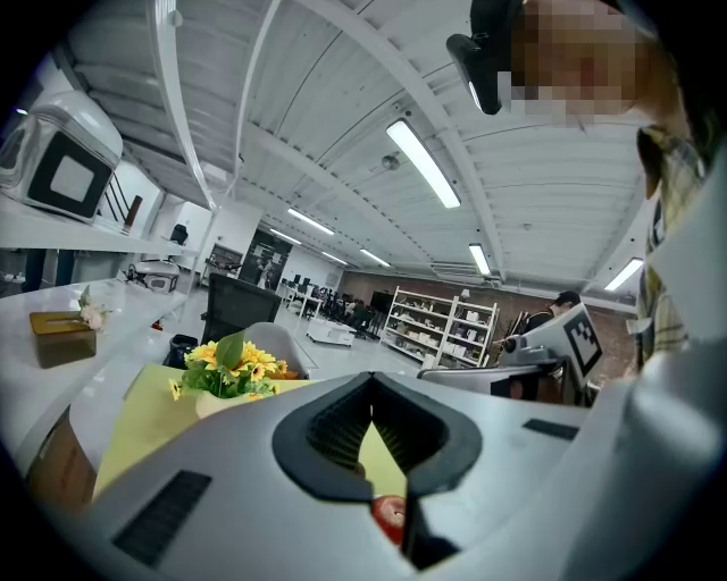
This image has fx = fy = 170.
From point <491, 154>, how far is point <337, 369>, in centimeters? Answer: 342.2
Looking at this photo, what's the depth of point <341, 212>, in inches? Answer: 148.7
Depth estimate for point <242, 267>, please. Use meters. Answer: 4.415
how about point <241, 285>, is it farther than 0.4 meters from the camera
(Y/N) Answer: Y
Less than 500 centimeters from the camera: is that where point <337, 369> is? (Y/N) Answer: Y
